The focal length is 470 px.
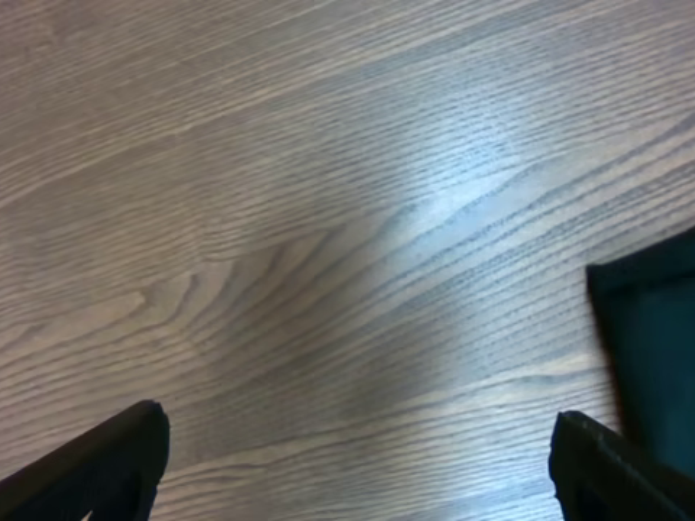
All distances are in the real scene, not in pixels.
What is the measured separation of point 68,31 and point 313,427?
12.05 inches

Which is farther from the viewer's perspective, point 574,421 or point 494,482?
point 494,482

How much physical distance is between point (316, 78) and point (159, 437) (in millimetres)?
252

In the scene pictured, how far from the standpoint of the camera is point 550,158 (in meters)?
0.285

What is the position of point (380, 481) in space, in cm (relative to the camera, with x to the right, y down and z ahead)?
(2.2, 14.4, 30.6)

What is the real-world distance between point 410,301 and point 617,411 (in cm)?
14.8

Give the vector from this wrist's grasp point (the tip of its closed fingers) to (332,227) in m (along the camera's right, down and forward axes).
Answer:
(-0.011, -0.055, 0.205)

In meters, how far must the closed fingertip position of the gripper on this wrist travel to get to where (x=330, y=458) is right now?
0.234

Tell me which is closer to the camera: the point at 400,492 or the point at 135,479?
the point at 135,479

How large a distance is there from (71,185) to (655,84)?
37.6 centimetres

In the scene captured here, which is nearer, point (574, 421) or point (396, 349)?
point (574, 421)

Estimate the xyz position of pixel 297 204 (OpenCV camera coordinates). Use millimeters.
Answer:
(-32, -35, 302)

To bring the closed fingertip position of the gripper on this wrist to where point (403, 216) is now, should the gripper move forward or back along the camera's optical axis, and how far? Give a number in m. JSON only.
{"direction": "forward", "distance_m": 0.200}

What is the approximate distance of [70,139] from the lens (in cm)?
31.6

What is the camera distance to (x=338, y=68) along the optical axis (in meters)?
0.295

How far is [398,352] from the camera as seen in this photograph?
30.0 cm

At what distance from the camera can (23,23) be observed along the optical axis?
31.5 cm

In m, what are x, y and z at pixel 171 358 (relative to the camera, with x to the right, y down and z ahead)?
(-0.117, 0.065, 0.315)

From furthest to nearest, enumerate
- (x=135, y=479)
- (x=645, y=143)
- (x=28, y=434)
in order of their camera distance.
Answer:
(x=28, y=434), (x=645, y=143), (x=135, y=479)

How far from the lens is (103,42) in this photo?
1.018 ft

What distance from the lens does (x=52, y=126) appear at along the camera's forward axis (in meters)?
0.317

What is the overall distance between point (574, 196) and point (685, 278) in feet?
0.265

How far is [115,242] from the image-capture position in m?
0.315

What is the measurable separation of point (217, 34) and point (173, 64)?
0.035 m

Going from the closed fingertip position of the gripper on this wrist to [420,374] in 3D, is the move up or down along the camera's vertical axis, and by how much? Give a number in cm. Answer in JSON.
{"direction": "down", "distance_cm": 3.9}

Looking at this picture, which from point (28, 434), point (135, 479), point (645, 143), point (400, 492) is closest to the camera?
point (135, 479)

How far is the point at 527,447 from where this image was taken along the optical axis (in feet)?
0.968
